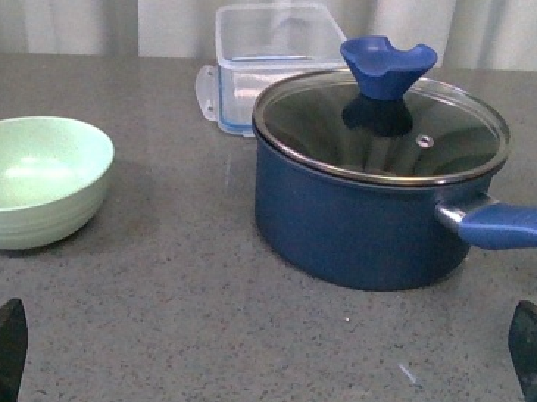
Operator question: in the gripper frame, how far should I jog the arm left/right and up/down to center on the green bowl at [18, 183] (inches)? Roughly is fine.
6 to the left; 7 down
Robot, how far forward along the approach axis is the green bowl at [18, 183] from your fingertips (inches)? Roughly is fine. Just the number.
13
